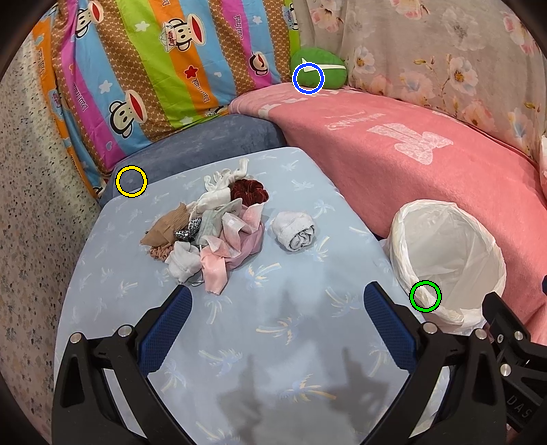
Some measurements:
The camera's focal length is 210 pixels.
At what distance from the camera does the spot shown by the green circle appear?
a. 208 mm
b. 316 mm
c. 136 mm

a

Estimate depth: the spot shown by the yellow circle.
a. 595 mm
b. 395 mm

a

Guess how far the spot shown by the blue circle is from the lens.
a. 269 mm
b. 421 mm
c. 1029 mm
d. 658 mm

c

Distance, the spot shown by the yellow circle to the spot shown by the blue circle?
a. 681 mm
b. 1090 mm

b

